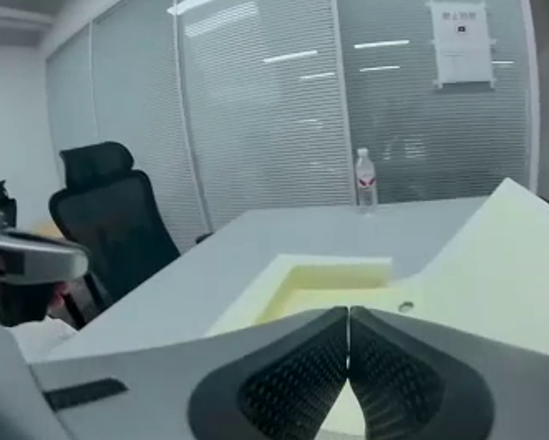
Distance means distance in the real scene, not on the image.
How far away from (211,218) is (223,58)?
3.543 feet

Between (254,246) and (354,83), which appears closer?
(254,246)

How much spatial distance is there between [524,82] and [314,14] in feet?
4.126

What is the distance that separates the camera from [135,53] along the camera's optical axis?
1.690 m

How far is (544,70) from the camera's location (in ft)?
3.623

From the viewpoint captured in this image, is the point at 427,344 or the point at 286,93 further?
the point at 286,93

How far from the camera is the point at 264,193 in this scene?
5.349 ft

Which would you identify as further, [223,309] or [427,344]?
[223,309]

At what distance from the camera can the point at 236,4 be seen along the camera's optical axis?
1270mm

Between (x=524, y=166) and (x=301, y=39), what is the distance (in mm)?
1508

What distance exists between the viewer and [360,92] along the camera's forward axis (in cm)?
118.0

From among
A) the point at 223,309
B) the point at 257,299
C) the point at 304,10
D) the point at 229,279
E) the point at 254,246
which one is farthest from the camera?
the point at 304,10

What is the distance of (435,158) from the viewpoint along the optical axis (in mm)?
1144

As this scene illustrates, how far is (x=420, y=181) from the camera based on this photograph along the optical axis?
48.20 inches

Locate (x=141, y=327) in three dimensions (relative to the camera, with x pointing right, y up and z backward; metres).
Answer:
(-0.270, -0.213, -0.490)

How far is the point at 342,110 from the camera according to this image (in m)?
1.247

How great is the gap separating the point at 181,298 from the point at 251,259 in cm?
19.7

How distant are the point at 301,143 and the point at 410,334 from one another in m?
1.426

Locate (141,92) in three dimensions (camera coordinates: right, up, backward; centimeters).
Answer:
(-105.6, 91.9, -176.7)

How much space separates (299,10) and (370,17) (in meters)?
0.411

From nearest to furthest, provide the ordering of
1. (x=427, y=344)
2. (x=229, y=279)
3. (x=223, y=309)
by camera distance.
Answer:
(x=427, y=344) < (x=223, y=309) < (x=229, y=279)

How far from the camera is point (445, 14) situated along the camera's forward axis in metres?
0.831

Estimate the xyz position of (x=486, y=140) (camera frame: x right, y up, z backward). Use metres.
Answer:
(1.126, 0.422, -0.980)
